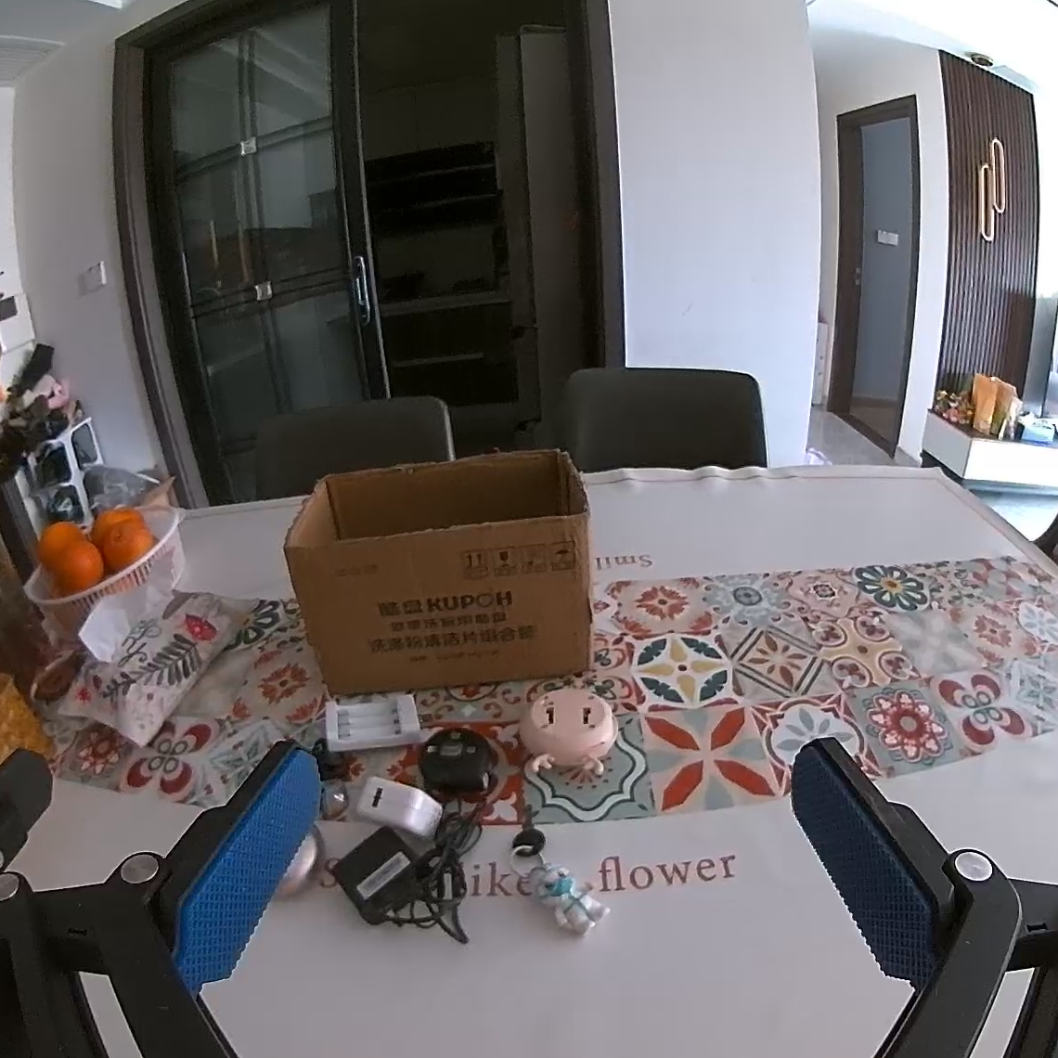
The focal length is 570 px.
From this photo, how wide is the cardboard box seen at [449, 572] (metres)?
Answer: Approximately 0.226 m
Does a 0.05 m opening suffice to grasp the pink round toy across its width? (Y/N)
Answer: N
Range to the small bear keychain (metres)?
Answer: Approximately 0.298 m
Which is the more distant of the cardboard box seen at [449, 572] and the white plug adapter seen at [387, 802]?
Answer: The cardboard box
